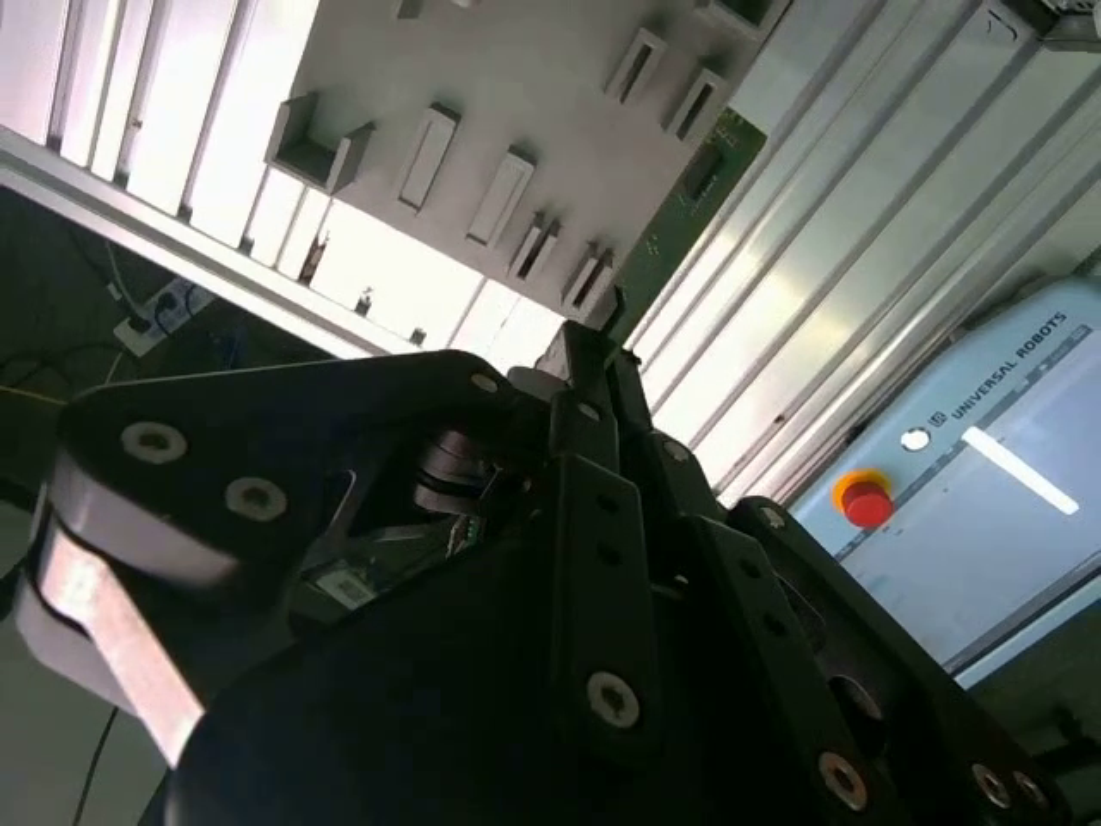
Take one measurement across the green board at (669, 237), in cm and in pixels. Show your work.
True size: about 5.5 cm
Endpoints: (612, 323), (748, 121)
Size in pixels = sqrt((748 - 612)^2 + (323 - 121)^2) = 244 px
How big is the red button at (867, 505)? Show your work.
True size: about 3.1 cm
Endpoints: (849, 487), (884, 522)
Size in pixels = sqrt((884 - 849)^2 + (522 - 487)^2) = 49 px
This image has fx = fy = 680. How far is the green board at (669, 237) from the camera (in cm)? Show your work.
Distance from the camera = focal length * true size / size in pixels = 680 * 5.5 / 244 = 15.3 cm
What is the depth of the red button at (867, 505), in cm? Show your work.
Distance from the camera = focal length * true size / size in pixels = 680 * 3.1 / 49 = 43.0 cm
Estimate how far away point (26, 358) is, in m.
1.442
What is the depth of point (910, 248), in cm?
39.7
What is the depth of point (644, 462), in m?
0.129
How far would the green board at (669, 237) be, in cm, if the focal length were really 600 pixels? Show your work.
Distance from the camera = focal length * true size / size in pixels = 600 * 5.5 / 244 = 13.5 cm
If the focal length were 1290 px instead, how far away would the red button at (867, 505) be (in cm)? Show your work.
Distance from the camera = focal length * true size / size in pixels = 1290 * 3.1 / 49 = 81.6 cm
